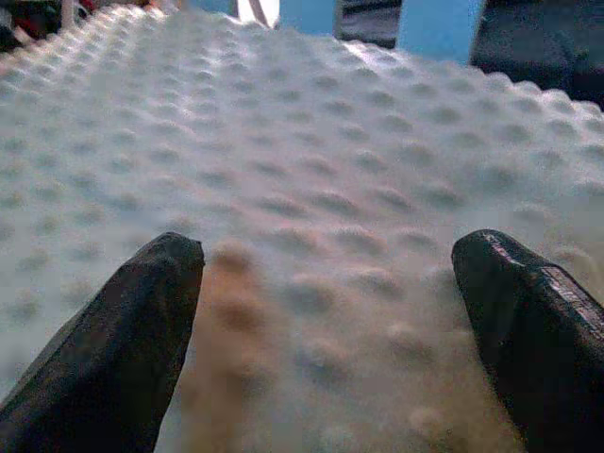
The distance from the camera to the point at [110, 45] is 25 cm.
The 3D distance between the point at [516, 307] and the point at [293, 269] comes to 6 cm.
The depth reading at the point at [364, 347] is 9 cm.
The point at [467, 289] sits 9 cm from the camera.
